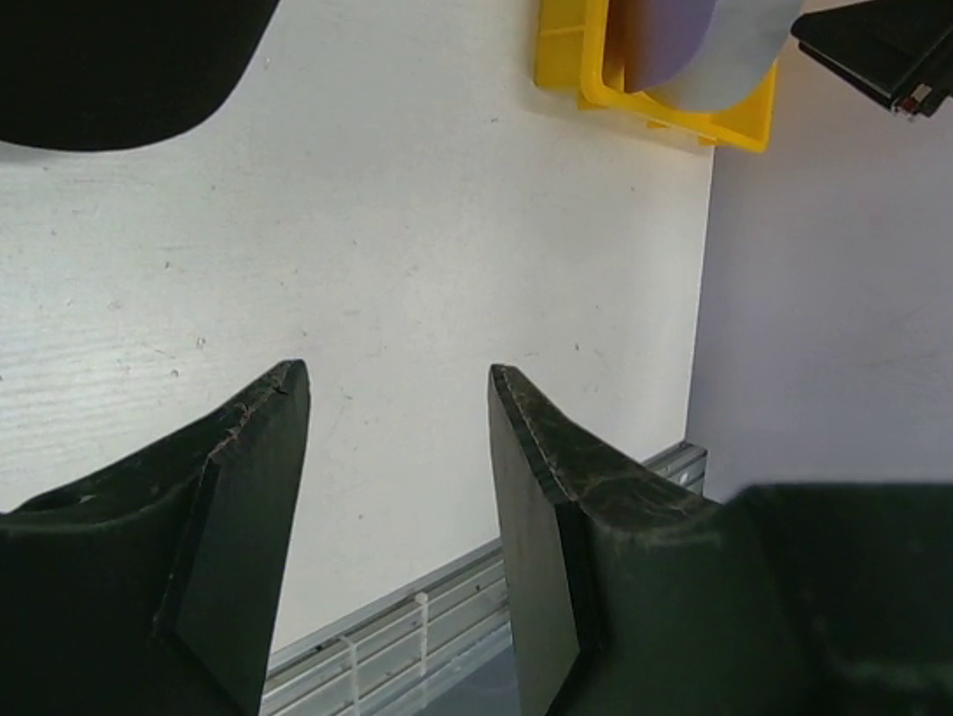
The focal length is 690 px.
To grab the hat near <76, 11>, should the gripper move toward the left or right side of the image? Left.
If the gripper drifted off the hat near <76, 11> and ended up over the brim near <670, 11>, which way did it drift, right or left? Right.
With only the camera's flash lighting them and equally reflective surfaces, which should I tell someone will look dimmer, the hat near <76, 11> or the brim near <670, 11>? The brim.
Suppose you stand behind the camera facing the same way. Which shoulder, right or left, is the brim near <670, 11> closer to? Right.
